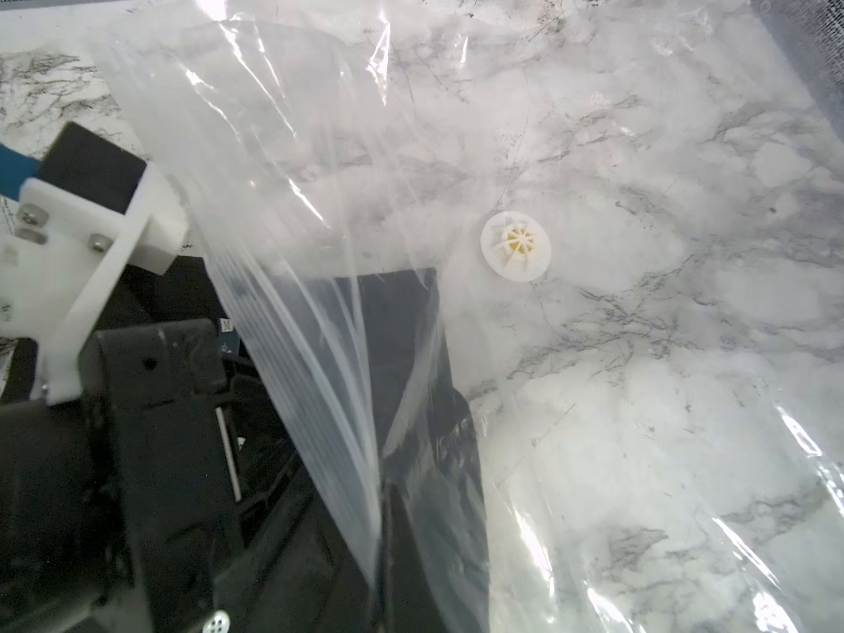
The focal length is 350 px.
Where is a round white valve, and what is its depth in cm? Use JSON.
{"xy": [515, 238], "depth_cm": 28.2}
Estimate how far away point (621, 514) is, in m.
0.224
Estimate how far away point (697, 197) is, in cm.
30.2
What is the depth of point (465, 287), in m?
0.267
